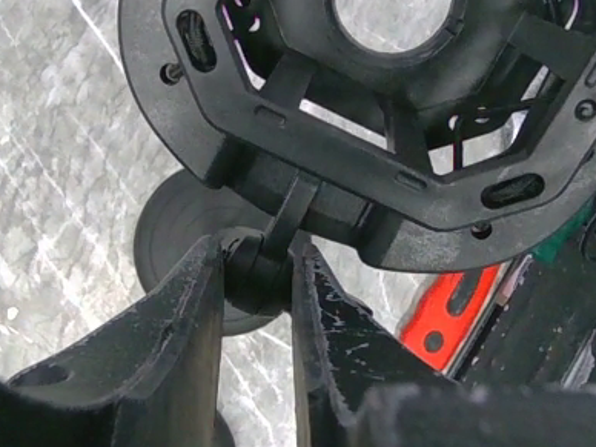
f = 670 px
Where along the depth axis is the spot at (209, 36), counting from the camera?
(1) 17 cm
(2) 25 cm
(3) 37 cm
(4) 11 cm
(4)
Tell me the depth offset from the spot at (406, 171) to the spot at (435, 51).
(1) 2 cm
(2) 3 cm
(2)
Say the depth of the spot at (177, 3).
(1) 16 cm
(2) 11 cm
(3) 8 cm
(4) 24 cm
(2)
